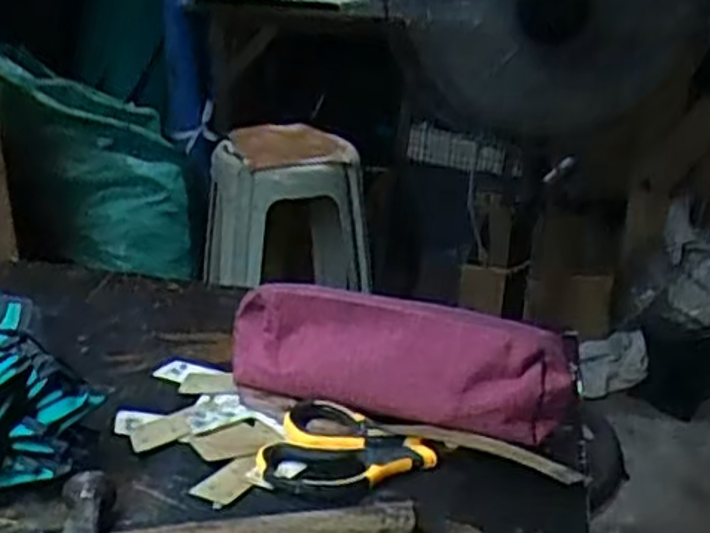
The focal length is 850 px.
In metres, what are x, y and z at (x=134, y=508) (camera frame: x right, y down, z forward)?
(-0.128, 0.141, 0.500)

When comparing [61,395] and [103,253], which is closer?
[61,395]

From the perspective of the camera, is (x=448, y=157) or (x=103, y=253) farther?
(x=448, y=157)

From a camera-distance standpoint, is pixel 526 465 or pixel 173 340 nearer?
pixel 526 465

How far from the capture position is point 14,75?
1925 millimetres

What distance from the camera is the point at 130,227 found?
194.5 centimetres

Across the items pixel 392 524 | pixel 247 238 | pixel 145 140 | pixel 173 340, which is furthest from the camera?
pixel 145 140

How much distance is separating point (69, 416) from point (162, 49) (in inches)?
83.88

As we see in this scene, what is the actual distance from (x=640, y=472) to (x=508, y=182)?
2.434 ft

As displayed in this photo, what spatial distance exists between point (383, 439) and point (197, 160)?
6.047 ft

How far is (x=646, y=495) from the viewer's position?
1568mm

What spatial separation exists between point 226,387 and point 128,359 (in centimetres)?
8.9

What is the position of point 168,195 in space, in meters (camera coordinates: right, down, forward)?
(-0.423, -0.161, 1.948)

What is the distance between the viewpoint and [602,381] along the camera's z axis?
1.745 metres

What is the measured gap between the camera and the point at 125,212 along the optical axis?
76.43 inches

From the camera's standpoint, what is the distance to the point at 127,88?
2.574m

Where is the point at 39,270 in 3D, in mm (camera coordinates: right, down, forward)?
(-279, 3, 761)

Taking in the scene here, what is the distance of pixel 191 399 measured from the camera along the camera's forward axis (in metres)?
0.587

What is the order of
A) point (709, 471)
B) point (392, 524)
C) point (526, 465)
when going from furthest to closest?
1. point (709, 471)
2. point (526, 465)
3. point (392, 524)

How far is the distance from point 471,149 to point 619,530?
3.115ft

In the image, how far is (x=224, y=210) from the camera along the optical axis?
1.769 metres

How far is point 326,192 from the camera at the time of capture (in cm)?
159.6

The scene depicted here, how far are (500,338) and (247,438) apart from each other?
175 mm
